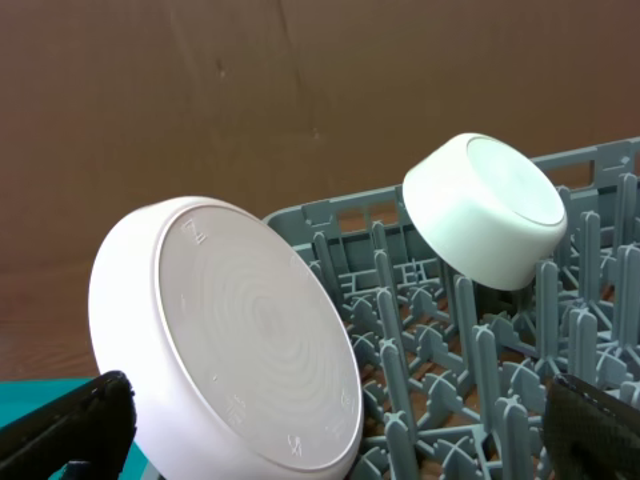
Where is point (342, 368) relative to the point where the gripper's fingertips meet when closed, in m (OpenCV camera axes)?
(0.010, 0.046, 0.176)

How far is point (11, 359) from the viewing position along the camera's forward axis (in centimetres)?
52.3

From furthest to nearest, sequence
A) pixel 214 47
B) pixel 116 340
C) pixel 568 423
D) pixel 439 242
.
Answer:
pixel 214 47 → pixel 439 242 → pixel 116 340 → pixel 568 423

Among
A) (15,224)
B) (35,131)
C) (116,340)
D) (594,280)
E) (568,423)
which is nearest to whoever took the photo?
(568,423)

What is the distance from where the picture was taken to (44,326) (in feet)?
1.906

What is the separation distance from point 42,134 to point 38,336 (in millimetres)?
312

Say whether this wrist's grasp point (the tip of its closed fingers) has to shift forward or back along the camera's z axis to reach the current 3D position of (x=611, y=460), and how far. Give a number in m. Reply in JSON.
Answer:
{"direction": "back", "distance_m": 0.024}

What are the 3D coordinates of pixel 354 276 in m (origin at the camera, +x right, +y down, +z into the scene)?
(0.037, 0.039, 0.455)

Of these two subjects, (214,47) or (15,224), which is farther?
(15,224)

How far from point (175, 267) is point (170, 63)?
1.581 feet

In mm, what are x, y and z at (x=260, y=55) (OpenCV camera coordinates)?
(-76, -239, 561)

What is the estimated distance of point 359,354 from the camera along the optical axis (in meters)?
0.341

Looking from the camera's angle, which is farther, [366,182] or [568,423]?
[366,182]

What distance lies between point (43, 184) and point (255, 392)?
0.683 metres

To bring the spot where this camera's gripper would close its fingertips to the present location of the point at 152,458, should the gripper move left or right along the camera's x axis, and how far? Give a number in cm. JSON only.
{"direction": "left", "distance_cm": 6.5}

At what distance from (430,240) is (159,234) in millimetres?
163

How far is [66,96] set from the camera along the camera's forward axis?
0.635 metres

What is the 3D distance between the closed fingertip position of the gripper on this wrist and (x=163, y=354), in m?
0.095

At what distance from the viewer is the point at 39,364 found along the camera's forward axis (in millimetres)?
496

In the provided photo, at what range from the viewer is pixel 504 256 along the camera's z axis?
26.5 cm

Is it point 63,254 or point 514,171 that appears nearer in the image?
point 514,171

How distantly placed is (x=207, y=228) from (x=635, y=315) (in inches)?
11.06

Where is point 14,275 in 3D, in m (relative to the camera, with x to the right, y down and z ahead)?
(-0.549, 0.064, 0.795)

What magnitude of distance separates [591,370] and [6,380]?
0.558 meters

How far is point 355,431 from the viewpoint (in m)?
0.242

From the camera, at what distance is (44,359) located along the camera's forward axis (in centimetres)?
50.3

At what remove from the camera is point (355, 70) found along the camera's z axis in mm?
549
